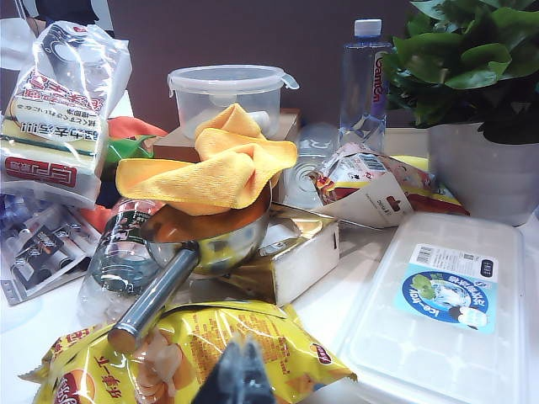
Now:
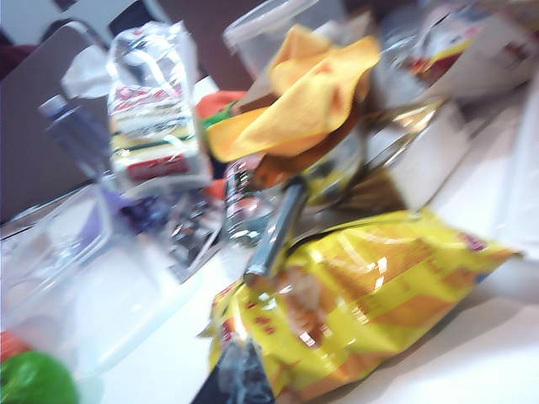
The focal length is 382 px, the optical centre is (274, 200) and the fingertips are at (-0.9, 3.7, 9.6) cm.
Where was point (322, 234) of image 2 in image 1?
[199, 307]
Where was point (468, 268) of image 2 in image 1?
[311, 377]
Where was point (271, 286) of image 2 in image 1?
[134, 348]
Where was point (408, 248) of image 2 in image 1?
[269, 345]
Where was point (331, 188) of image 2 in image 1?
[220, 262]
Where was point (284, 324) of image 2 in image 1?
[131, 390]
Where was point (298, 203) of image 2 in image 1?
[186, 269]
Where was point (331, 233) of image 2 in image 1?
[207, 309]
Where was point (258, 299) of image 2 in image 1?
[113, 356]
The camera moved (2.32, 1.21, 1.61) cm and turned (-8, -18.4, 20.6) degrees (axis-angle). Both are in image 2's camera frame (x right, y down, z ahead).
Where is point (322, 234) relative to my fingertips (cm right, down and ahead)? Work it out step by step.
Same point in image 1: (199, 307)
Lens distortion: small
With the camera's turn undone = (199, 307) rotated by (8, 18.4, -20.6) degrees = (353, 249)
Shift in x = 353 - 322 = 31 px
Pixels from centre = 353 - 274 = 79 px
Depth = (focal length * move right - pixels from centre * move ahead) / shift = (382 * 2.32 - 79 * 1.61) / 31 = (886.24 - 127.19) / 31 = 759.05 / 31 = 24.5 cm
Right of the camera = (x - centre x) * depth / focal length = (322 - 274) * 24.5 / 382 = 3.1 cm
Down from the camera = (y - centre y) * depth / focal length = (234 - 200) * 24.5 / 382 = 2.2 cm
From the fingertips = (right, down, depth) - fingertips = (3.1, 2.2, 24.5) - (-0.9, 3.7, 9.6) = (4.0, -1.5, 14.9) cm
Between the fingers? no
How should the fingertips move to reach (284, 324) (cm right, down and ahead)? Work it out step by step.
Same point in image 1: (131, 390)
Lens distortion: small
With the camera's turn undone = (131, 390) rotated by (8, 18.4, -20.6) degrees = (320, 336)
Shift in x = 320 - 284 = 36 px
Pixels from centre = 320 - 274 = 46 px
Depth = (focal length * move right - pixels from centre * move ahead) / shift = (382 * 2.32 - 46 * 1.61) / 36 = (886.24 - 74.06) / 36 = 812.18 / 36 = 22.6 cm
Right of the camera = (x - centre x) * depth / focal length = (284 - 274) * 22.6 / 382 = 0.6 cm
Down from the camera = (y - centre y) * depth / focal length = (324 - 200) * 22.6 / 382 = 7.3 cm
From the fingertips = (right, down, depth) - fingertips = (0.6, 7.3, 22.6) - (-0.9, 3.7, 9.6) = (1.5, 3.6, 13.0) cm
Between the fingers? no
